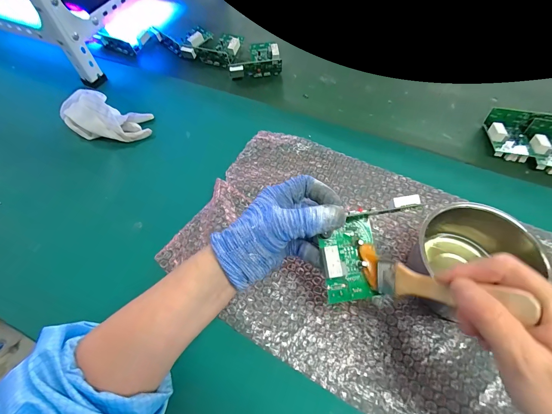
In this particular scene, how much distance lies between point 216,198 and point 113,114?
0.252 m

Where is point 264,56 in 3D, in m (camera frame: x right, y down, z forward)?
(-0.023, -0.305, 0.579)

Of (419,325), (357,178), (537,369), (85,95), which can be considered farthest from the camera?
(85,95)

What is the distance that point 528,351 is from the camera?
0.533ft

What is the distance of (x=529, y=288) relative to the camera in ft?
0.574

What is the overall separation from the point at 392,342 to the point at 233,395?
17.4 centimetres

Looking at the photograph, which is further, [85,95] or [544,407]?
[85,95]

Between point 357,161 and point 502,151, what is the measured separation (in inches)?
8.80

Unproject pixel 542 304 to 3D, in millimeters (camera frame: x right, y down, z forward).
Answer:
(157, 57, 168)

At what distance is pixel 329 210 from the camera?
253 mm

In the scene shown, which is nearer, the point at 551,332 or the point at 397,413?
the point at 551,332

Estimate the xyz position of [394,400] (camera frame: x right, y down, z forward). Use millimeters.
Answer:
(114, 187, 277)

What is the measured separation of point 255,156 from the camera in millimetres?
451

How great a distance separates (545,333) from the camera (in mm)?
164

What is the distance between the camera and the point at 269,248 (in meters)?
0.248

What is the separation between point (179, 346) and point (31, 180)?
1.217 feet

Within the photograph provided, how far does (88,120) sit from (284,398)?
1.604 ft

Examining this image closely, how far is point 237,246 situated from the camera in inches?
9.87

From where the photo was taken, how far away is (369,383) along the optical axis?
0.287 metres

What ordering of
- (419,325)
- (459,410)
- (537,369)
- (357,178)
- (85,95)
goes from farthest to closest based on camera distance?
(85,95), (357,178), (419,325), (459,410), (537,369)

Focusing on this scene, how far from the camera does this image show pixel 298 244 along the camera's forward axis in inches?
11.89

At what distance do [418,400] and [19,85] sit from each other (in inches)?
33.11

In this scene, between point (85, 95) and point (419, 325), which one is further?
point (85, 95)
